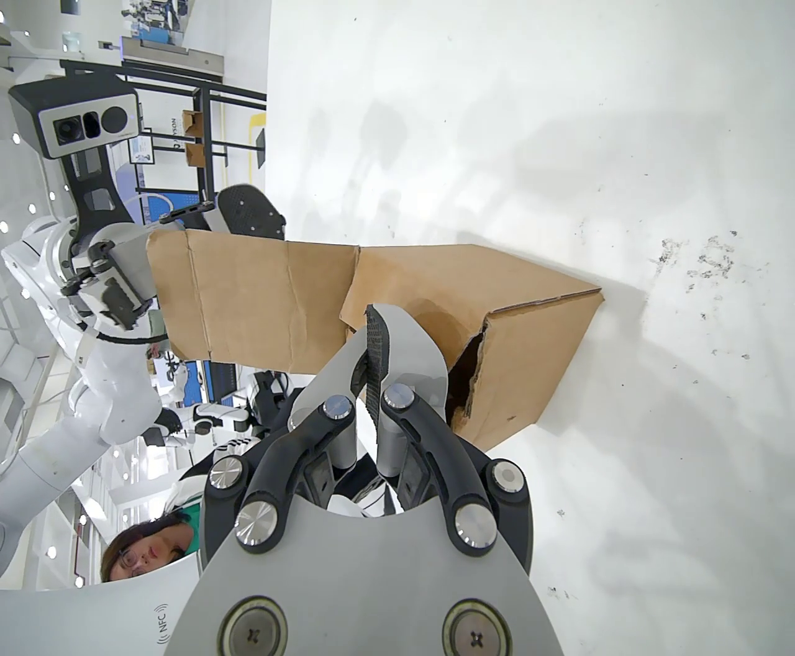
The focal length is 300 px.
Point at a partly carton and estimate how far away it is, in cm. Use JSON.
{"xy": [506, 322], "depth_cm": 9.4}
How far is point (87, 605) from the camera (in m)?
0.29
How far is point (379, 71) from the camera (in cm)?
23.4
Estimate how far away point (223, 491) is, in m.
0.07
